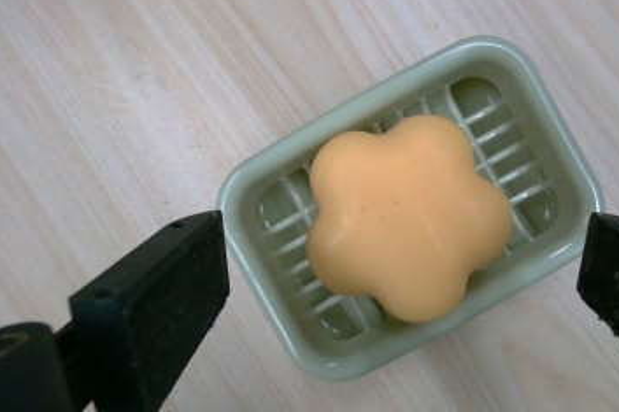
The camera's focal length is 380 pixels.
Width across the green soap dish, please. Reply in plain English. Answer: Width-wise, the green soap dish comes in at 9cm.
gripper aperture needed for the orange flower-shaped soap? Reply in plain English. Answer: A grasp on the orange flower-shaped soap requires a jaw opening of about 6cm.
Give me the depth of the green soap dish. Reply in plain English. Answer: In this image, the depth of the green soap dish is roughly 13cm.
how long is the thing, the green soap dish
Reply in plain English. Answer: In real life, the green soap dish is about 12cm long.
